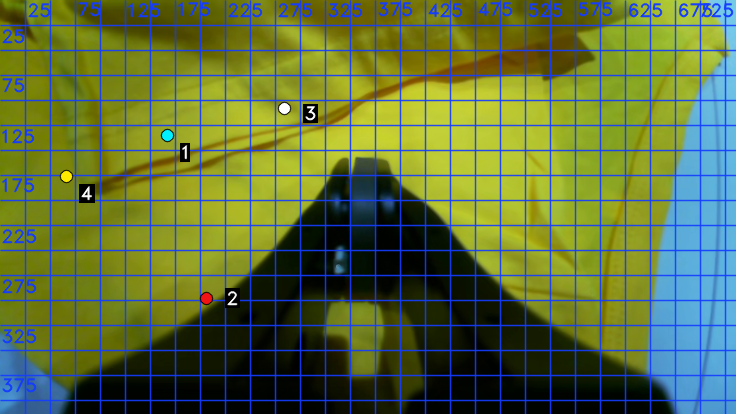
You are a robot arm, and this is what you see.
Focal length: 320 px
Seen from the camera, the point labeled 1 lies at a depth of 11.7 centimeters.
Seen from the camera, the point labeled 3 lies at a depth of 12.5 centimeters.
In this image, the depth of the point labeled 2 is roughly 11.7 centimeters.
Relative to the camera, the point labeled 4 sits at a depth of 11.8 centimeters.
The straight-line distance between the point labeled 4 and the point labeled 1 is 4.2 centimeters.
